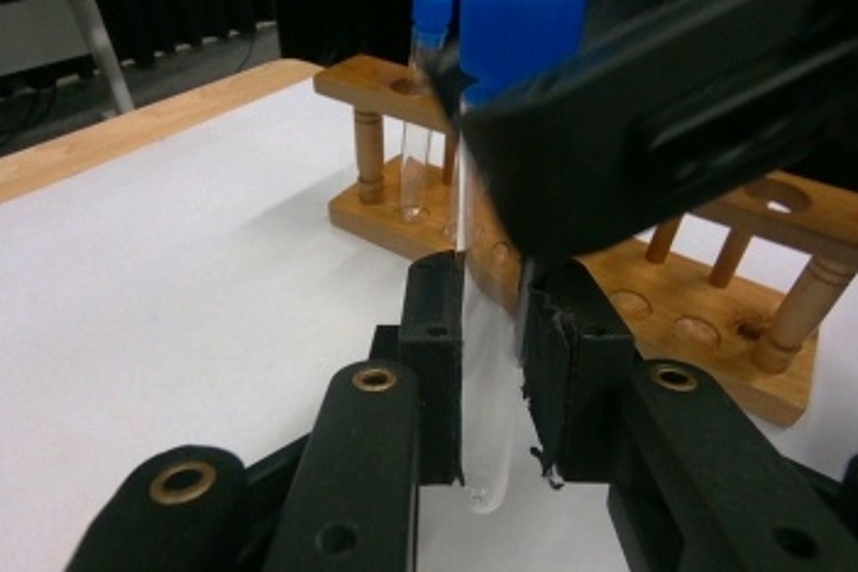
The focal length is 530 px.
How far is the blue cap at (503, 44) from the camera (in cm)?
5.8
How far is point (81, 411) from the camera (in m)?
0.20
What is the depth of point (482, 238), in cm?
6.8
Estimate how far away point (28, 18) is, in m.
1.29
